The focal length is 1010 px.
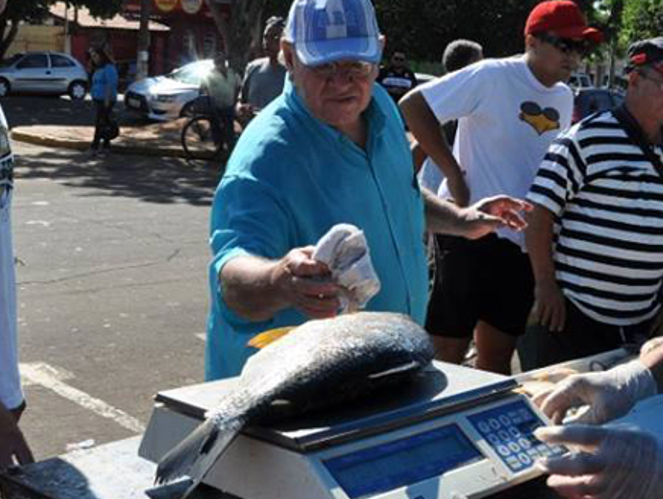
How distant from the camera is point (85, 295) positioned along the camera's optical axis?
25.9ft

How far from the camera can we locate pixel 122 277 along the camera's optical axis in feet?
28.1

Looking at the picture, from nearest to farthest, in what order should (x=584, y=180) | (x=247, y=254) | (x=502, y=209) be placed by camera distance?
(x=247, y=254) → (x=502, y=209) → (x=584, y=180)

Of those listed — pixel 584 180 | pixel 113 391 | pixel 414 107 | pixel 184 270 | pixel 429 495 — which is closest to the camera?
pixel 429 495

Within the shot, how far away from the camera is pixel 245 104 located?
32.9ft

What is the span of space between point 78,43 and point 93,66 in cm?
3461

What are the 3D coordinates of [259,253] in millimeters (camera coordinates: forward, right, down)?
(2327, -163, 9)

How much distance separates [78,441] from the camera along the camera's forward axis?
506cm

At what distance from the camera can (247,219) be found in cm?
236

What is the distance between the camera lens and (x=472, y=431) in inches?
66.2

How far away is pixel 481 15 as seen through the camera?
134ft

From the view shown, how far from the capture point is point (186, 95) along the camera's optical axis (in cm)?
2349

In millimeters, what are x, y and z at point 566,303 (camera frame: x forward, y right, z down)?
(4054, 951, 219)

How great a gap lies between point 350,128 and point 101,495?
1.23 metres

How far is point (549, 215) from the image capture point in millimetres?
3938

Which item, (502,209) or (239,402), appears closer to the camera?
(239,402)

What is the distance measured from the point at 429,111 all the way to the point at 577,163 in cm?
111

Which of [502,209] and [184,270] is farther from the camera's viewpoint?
[184,270]

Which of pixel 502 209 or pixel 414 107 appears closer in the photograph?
pixel 502 209

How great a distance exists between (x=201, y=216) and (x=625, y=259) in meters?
8.50

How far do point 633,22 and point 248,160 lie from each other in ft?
130

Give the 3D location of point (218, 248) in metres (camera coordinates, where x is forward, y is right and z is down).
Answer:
(2.35, -0.26, 0.00)

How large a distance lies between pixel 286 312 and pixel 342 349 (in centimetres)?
79
